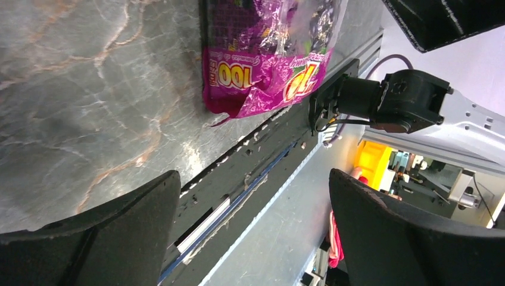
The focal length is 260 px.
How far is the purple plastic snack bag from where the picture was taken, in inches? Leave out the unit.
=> 6.2
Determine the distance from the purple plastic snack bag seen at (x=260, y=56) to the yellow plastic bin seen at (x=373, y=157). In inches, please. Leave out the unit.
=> 28.3
